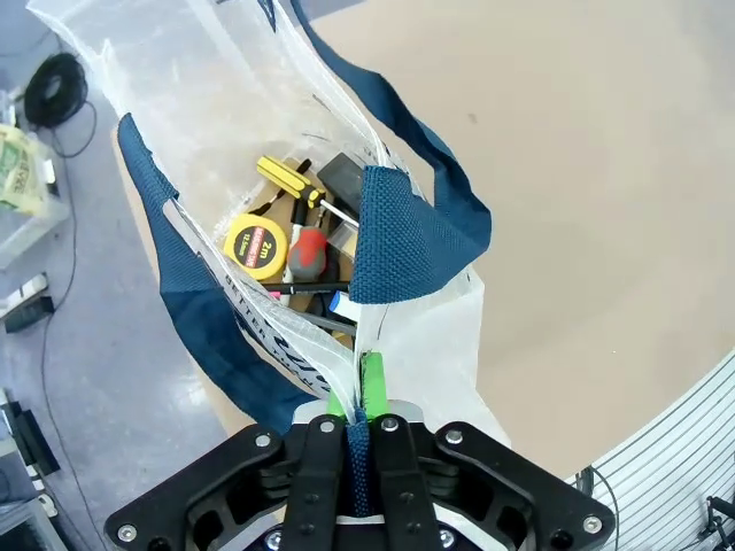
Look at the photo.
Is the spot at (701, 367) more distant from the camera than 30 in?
No
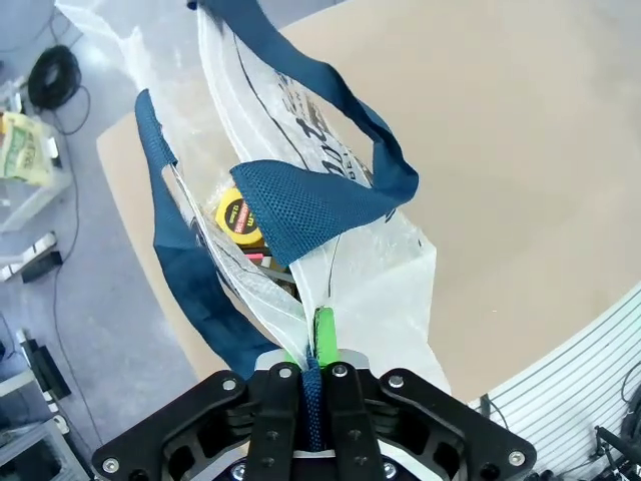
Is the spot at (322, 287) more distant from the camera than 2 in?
Yes
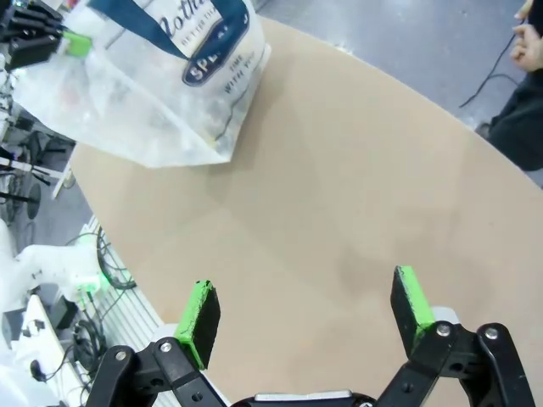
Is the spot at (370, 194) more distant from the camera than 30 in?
No
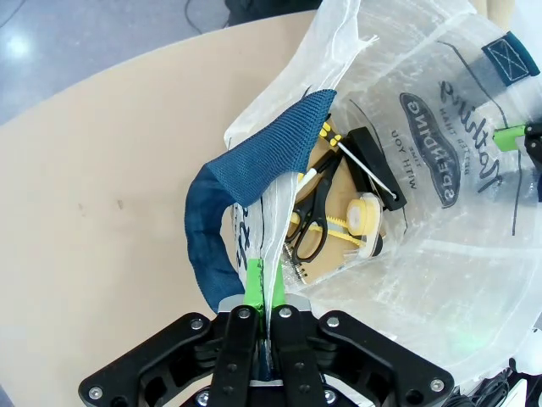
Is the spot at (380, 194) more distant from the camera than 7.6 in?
Yes
